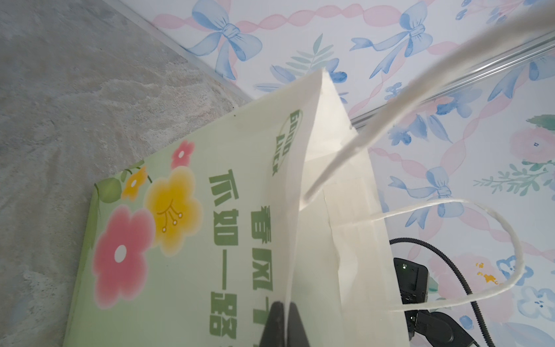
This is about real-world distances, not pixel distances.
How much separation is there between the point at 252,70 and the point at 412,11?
0.354 meters

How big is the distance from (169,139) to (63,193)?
147 mm

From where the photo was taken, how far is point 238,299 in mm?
108

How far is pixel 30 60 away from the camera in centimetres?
24.6

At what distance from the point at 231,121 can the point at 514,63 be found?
829 millimetres

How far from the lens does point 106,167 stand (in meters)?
0.271

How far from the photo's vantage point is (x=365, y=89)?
66.1 centimetres

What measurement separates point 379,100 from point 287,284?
0.752 metres

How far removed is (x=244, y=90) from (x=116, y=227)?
0.460 metres

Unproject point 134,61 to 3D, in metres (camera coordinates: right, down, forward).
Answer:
(-0.209, -0.152, 0.343)

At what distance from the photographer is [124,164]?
288 millimetres

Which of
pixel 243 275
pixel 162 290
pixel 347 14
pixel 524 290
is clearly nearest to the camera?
pixel 243 275

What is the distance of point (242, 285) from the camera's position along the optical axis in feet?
0.360

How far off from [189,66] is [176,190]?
0.344 m

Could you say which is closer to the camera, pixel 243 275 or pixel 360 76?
pixel 243 275

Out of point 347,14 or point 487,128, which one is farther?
point 487,128

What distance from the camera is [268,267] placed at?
4.08 inches

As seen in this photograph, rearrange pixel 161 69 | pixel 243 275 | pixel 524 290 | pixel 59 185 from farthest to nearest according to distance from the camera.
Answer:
pixel 524 290 > pixel 161 69 > pixel 59 185 > pixel 243 275

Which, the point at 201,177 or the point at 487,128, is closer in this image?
the point at 201,177

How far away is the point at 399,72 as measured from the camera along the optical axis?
610 millimetres

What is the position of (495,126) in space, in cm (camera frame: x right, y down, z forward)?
(60.0, -12.0, 58.9)

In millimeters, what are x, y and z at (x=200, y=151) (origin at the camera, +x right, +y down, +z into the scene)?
(-54, -14, 162)

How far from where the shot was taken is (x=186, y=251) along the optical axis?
5.51 inches
